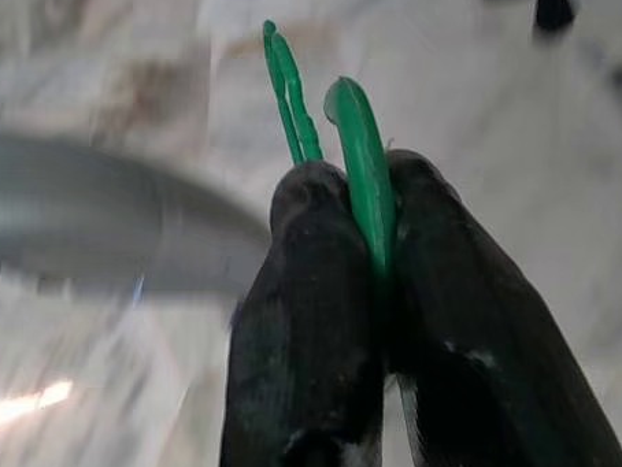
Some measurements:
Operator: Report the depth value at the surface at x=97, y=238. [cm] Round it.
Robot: 30 centimetres
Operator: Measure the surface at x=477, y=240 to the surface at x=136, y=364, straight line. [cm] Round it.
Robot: 91 centimetres
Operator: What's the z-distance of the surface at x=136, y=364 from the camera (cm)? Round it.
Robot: 90 centimetres
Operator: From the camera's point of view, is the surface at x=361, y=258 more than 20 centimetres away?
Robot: no
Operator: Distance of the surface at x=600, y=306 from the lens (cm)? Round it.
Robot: 85 centimetres
